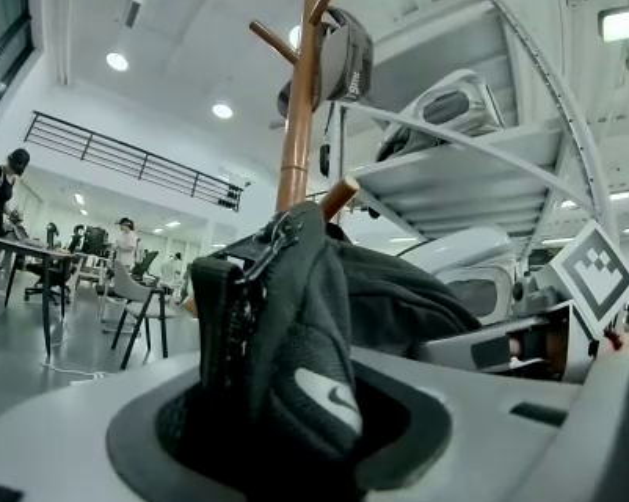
Find the distance between point <123, 272> and the camera. Give it in inches. No need to be exact. Answer in JSON.
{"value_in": 55}
What depth does the camera see point <162, 330> at? Give it in inches. No need to be exact. Answer in JSON.
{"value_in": 60}
Compute the depth of point <439, 380> in camera coordinates. Give it in inches. No need to be exact. Answer in JSON.
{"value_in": 3}
Tell me which of point <483, 149> and point <327, 152> sits nearer to the lens. Answer in JSON.
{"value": "point <483, 149>"}
